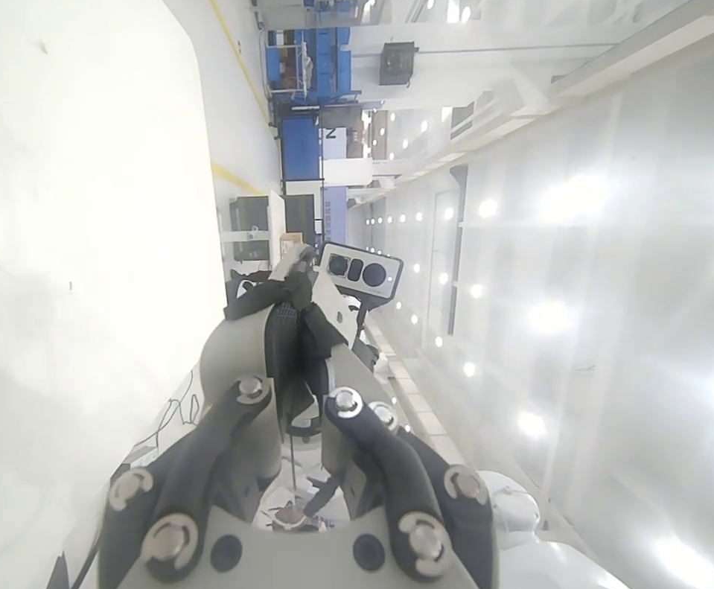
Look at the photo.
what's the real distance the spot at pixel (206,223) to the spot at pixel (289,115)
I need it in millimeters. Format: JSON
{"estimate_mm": 6037}
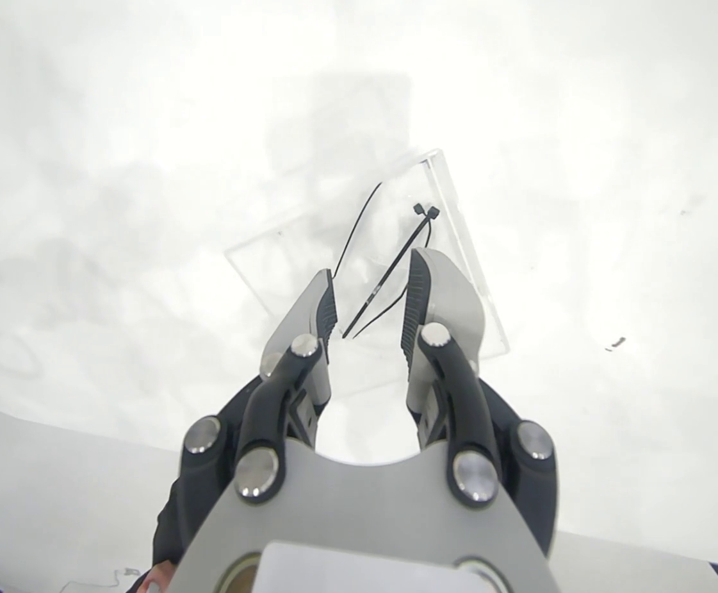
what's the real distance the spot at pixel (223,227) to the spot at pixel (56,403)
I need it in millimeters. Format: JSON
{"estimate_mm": 253}
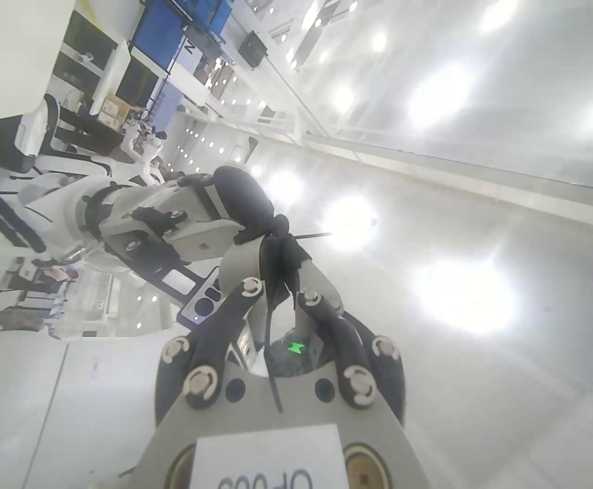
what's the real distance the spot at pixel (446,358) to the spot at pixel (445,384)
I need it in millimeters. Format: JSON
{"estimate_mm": 313}
